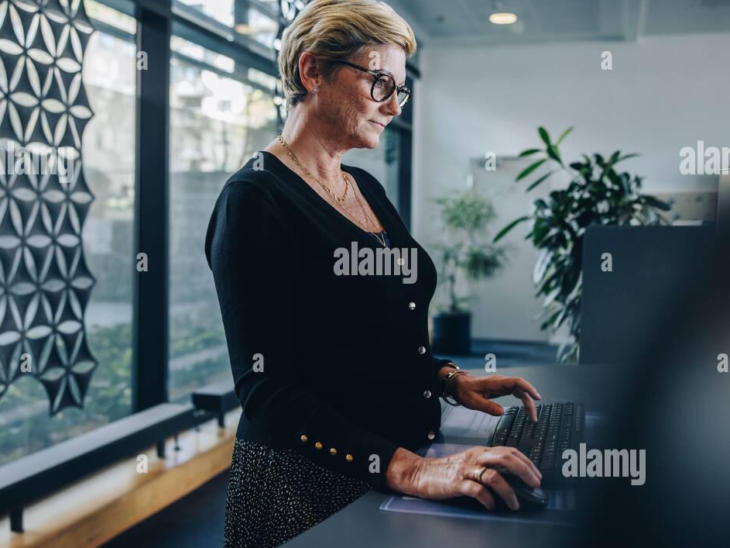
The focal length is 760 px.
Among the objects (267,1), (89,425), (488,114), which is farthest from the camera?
(488,114)

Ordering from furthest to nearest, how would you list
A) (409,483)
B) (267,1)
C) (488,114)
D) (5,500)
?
(488,114) > (267,1) > (5,500) > (409,483)

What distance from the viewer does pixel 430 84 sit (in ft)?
26.3

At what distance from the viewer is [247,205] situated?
1.01 meters

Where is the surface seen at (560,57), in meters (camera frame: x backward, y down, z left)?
(-7.62, -2.16, -1.96)

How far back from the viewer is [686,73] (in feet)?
23.7

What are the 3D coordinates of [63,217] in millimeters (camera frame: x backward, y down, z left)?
(-2605, -192, 1032)

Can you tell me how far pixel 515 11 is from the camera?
6574 millimetres

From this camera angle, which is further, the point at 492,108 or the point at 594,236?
the point at 492,108

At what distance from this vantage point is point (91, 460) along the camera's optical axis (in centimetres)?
271

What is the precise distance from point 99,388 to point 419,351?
2279mm

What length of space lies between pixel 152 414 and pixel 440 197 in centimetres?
523

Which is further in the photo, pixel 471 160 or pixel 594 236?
pixel 471 160

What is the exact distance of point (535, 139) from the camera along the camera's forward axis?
7605 mm

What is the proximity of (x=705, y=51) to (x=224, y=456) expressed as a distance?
595 cm

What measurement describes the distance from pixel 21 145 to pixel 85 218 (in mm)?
383

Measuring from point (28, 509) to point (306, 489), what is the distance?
6.30ft

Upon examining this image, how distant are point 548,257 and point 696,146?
411 cm

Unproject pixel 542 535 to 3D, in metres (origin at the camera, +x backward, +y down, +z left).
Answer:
(-0.87, 0.30, -0.21)

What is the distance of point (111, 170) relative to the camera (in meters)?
3.15

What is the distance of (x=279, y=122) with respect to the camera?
4.42 meters

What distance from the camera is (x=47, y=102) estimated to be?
251 cm
